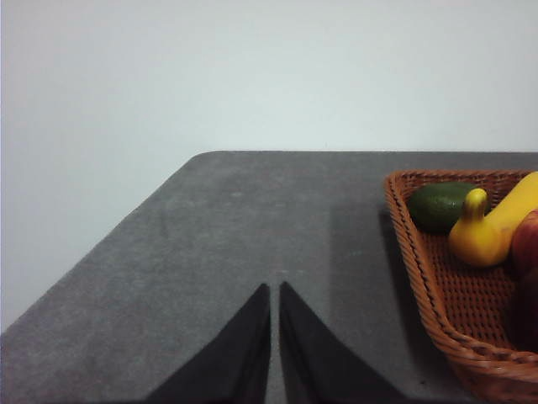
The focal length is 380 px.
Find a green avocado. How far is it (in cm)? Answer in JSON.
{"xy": [434, 205], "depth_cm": 40.2}
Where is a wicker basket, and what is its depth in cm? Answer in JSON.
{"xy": [464, 300], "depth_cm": 32.4}
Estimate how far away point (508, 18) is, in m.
0.62
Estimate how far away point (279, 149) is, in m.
0.75
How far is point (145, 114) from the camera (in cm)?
74.9
